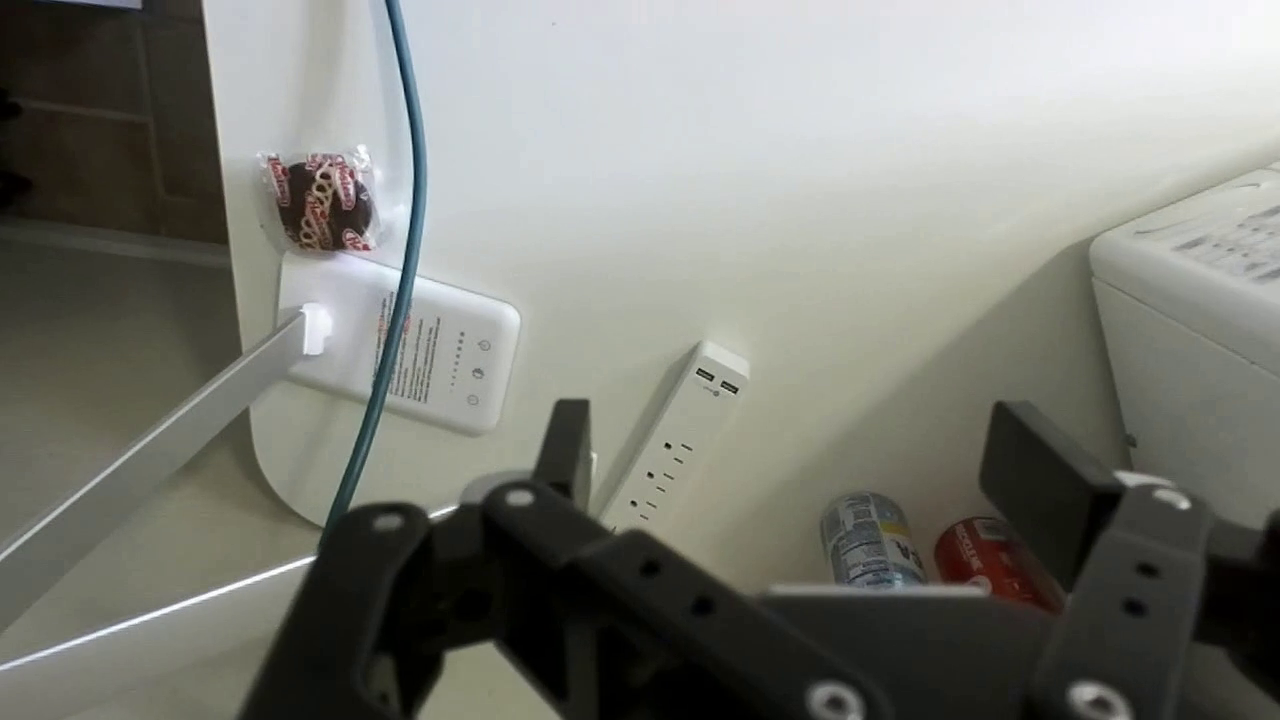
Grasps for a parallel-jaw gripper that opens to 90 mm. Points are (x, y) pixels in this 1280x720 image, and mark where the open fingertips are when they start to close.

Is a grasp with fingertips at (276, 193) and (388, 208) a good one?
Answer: Yes

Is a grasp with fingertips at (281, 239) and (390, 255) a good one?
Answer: No

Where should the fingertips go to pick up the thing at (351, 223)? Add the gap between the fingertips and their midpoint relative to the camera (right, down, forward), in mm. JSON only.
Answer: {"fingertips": [[327, 140], [336, 255]], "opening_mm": 82, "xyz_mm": [-223, -116, 524]}

